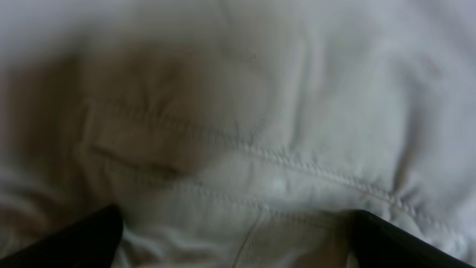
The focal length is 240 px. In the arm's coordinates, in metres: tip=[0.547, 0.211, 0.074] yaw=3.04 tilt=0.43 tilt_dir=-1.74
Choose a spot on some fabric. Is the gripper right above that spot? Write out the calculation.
Fabric: pixel (247, 117)
Where the gripper would land: (236, 219)
Error right in the picture ≈ 0.004 m
Error up in the picture ≈ 0.041 m
Picture right, in the arm's axes = (cos(yaw), sin(yaw)) = (cos(3.04), sin(3.04)) = (-0.995, 0.101)
Picture up, in the arm's axes = (-sin(yaw), cos(yaw)) = (-0.101, -0.995)
Move = error right · picture right + error up · picture up = 0.004 · (-0.995, 0.101) + 0.041 · (-0.101, -0.995) = (-0.008, -0.040) m
New position = tip + move = (0.547, 0.211) + (-0.008, -0.040) = (0.539, 0.171) m
Distance to move = √((-0.008)² + (-0.040)²) = 0.041 m
Lined up (within 0.02 m)? 0.041 ≥ 0.02, so no
